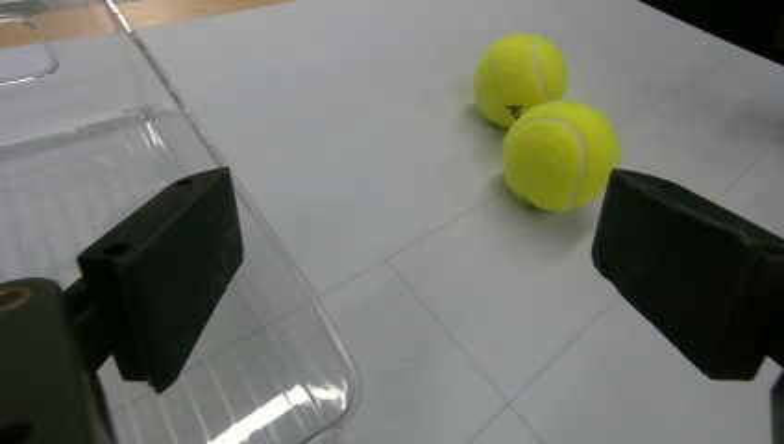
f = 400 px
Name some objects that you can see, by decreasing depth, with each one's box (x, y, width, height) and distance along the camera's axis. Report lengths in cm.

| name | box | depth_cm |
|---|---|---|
| yellow tennis ball | [473, 33, 95, 95] | 26.7 |
| clear plastic tray | [0, 0, 359, 444] | 25.0 |
| yellow tennis ball | [503, 100, 116, 111] | 21.6 |

